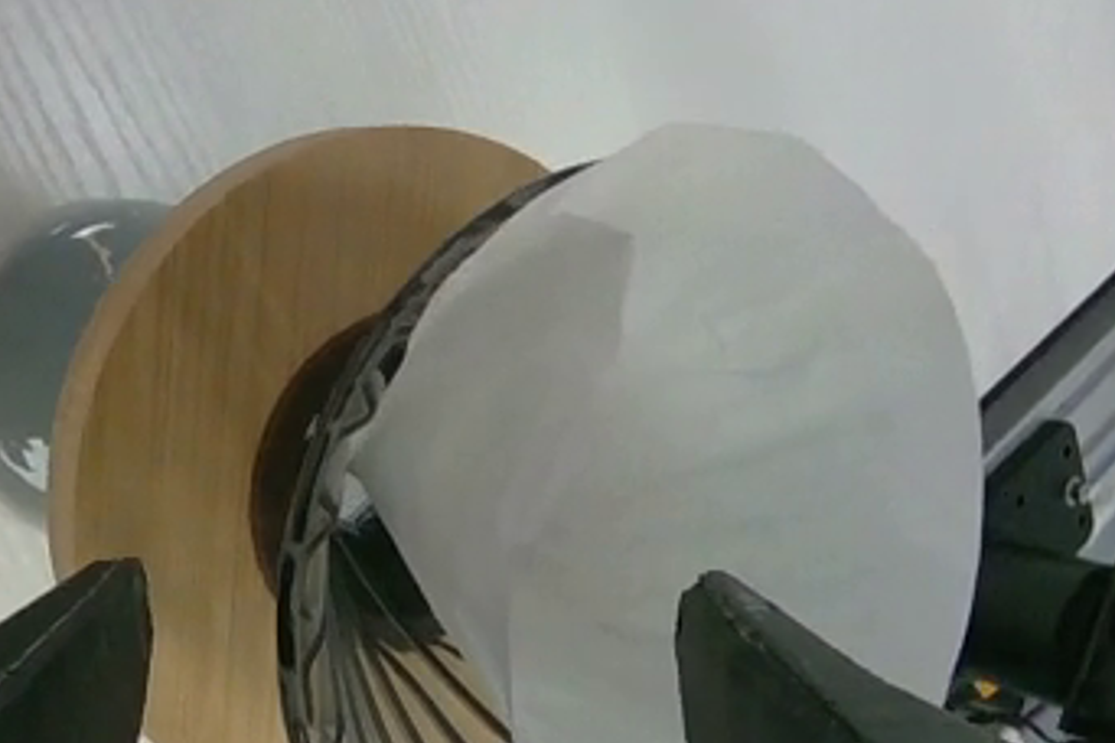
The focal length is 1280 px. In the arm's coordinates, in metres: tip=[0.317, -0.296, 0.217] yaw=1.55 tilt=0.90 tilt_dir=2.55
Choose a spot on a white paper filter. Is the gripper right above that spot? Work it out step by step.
White paper filter: pixel (689, 373)
Where the gripper would land: (200, 522)
Gap right in the image ≈ 0.033 m
Gap up in the image ≈ 0.027 m
Image right, in the arm's axes = (cos(yaw), sin(yaw)) = (cos(1.55), sin(1.55)) = (0.021, 1.000)
Image up, in the arm's axes = (-sin(yaw), cos(yaw)) = (-1.000, 0.021)
Move = gap right × image right + gap up × image up = 0.033 × (0.021, 1.000) + 0.027 × (-1.000, 0.021) = (-0.026, 0.034) m
New position = tip + move = (0.317, -0.296) + (-0.026, 0.034) = (0.291, -0.262) m
Length of the move = √((-0.026)² + 0.034²) = 0.043 m
Lined up (within 0.02 m)? 0.043 ≥ 0.02, so no
